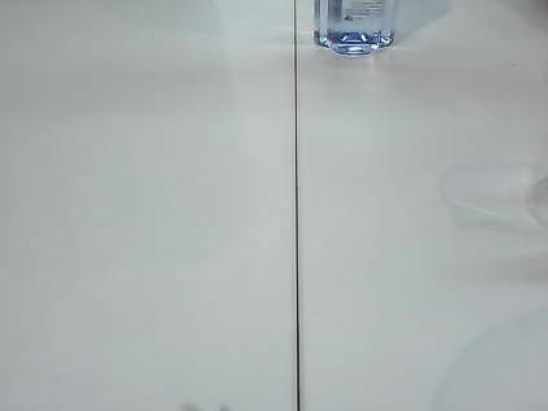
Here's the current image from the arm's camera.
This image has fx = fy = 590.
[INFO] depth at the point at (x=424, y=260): 11.0 inches
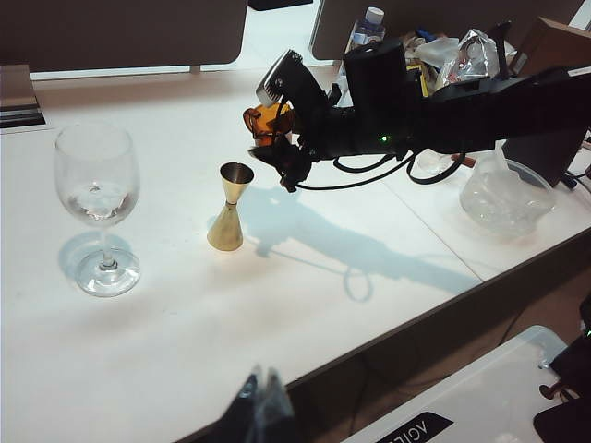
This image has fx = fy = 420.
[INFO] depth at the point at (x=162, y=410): 17.1 inches
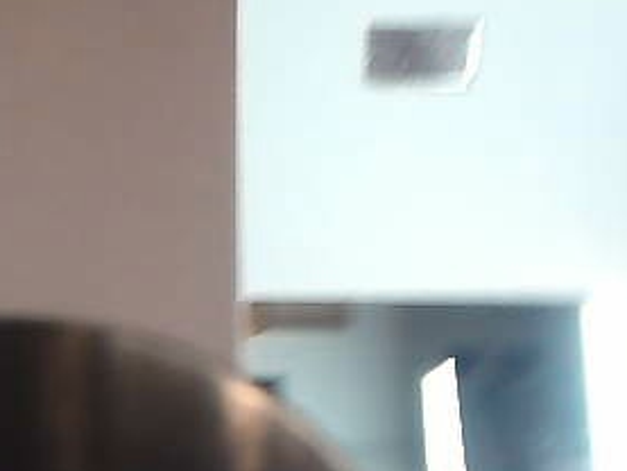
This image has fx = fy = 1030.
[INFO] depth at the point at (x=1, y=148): 19.5 inches
